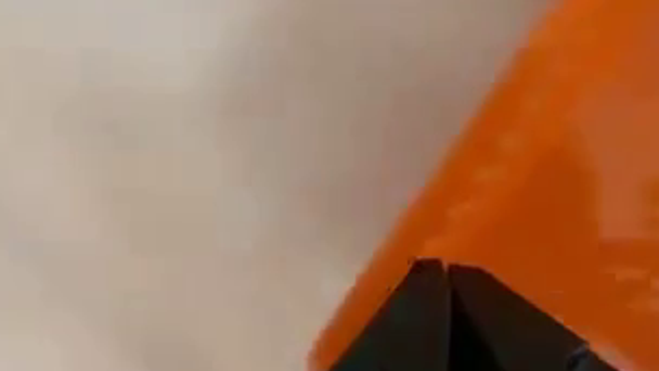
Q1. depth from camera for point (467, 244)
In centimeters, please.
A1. It's roughly 15 cm from the lens.

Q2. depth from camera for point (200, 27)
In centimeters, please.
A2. It's roughly 16 cm from the lens.

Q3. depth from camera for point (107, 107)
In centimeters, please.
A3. It's roughly 17 cm from the lens.

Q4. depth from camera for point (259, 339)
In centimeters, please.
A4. It's roughly 16 cm from the lens.

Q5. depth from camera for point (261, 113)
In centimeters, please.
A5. It's roughly 16 cm from the lens.

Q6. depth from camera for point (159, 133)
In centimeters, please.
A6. It's roughly 17 cm from the lens.

